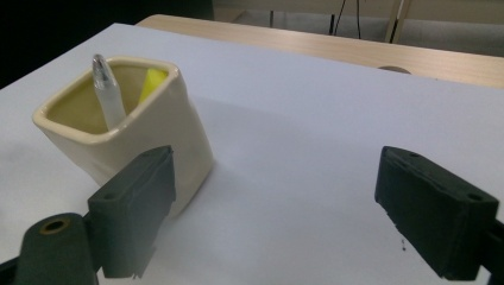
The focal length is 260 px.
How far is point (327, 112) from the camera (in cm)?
28.0
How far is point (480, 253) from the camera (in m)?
0.065
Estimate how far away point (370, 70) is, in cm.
31.7
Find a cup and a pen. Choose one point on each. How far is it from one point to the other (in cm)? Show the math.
Cup: at (162, 122), depth ~ 16.8 cm
Pen: at (107, 90), depth ~ 12.7 cm
Gap across the image ~ 1.8 cm
Depth gap = 16.8 - 12.7 = 4.1 cm
Straight-line distance = sqrt(gap across the image**2 + depth gap**2) = sqrt(1.8**2 + 4.1**2) = 4.5 cm
